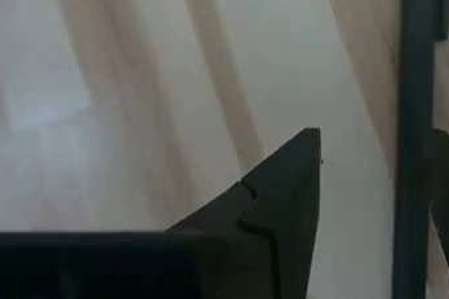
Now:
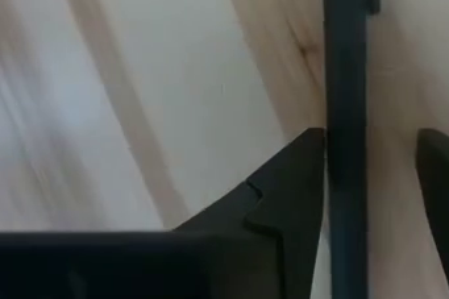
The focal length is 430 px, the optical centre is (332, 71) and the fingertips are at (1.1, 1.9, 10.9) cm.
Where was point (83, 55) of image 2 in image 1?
[202, 72]
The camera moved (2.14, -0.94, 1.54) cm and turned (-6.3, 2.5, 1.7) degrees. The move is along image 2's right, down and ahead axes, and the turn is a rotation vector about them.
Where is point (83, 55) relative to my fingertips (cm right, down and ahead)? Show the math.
In image 1: (202, 72)
Lens distortion: small
Without the rotation = (202, 72) rotated by (6.3, -2.5, -1.7) degrees = (180, 28)
Shift in x = 180 - 83 = 97 px
Pixels from centre = 180 - 332 = -152 px
Depth = (focal length * move right - pixels from centre * move ahead) / shift = (430 * 2.14 - (-152) * 1.54) / 97 = (920.2 - (-234.08)) / 97 = 1154.28 / 97 = 11.9 cm
Right of the camera = (x - centre x) * depth / focal length = (83 - 332) * 11.9 / 430 = -6.9 cm
Down from the camera = (y - centre y) * depth / focal length = (55 - 71) * 11.9 / 430 = -0.4 cm
From the fingertips = (right, down, depth) - fingertips = (-6.9, -0.4, 11.9) - (1.1, 1.9, 10.9) = (-8.0, -2.3, 1.0) cm
Would closing now pinch that exact spot? no
